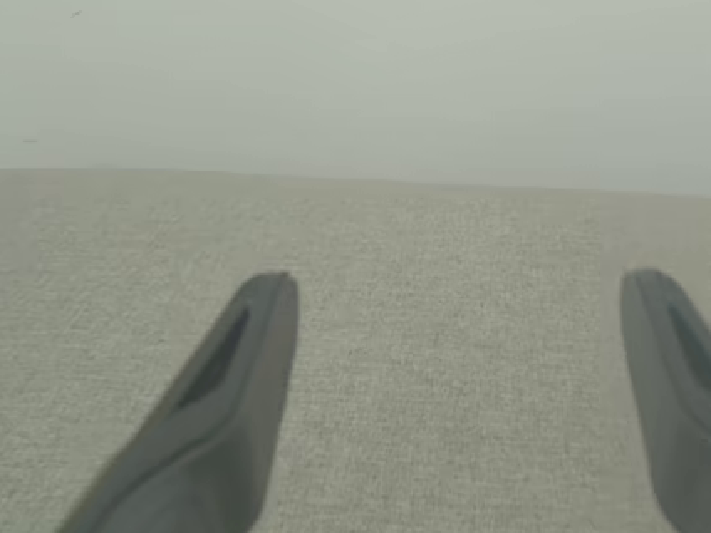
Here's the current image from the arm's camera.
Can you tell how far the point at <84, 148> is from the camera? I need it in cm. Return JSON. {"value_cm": 74.9}
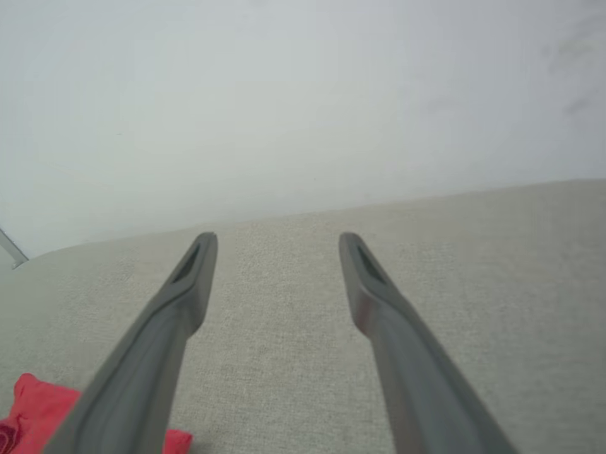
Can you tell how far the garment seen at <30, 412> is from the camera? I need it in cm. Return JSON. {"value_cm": 24.0}
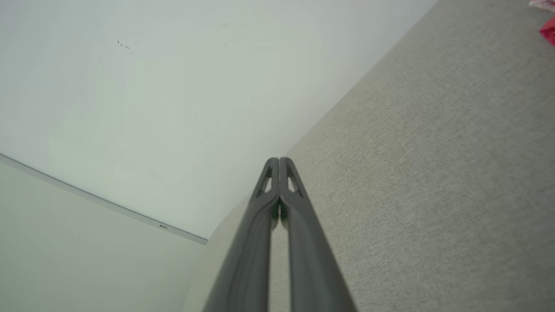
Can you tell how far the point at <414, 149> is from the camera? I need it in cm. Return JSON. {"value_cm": 21.7}
